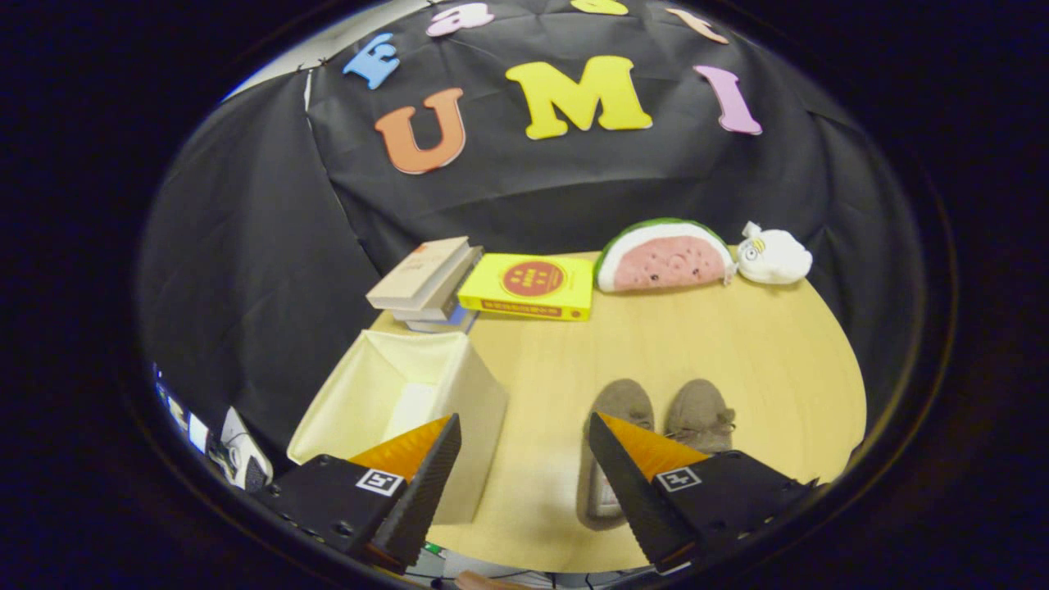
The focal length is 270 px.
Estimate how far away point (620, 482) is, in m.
0.082
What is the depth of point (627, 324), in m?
0.465
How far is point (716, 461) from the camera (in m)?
0.061
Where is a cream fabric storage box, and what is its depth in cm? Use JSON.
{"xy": [406, 379], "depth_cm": 40.5}
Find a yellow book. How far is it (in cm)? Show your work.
Position in the image: (519, 283)
Edge pixels: (468, 278), (592, 291)
Apparent size = √((592 − 468)² + (291 − 278)²) = 125 px
True size ≈ 26.1 cm
Distance = focal length × true size ÷ apparent size = 270 × 26.1 ÷ 125 = 56.4 cm
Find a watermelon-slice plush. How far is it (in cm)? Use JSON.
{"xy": [668, 252], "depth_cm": 45.9}
